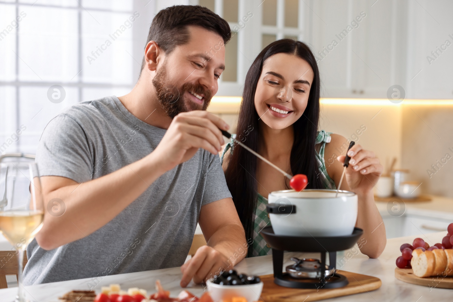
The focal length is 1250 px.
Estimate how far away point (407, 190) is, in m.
5.925
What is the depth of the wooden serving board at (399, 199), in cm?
586.9
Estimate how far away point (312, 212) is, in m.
2.506
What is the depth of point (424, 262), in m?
2.595
